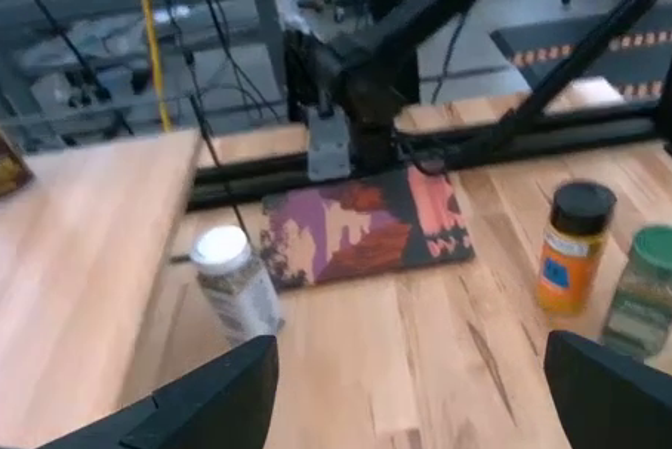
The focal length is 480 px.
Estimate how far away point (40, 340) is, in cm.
26.4
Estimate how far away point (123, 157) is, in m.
0.403
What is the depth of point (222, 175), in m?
0.611
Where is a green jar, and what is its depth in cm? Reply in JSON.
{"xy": [669, 251], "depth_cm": 31.1}
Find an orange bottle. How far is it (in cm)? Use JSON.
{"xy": [583, 200], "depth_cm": 34.9}
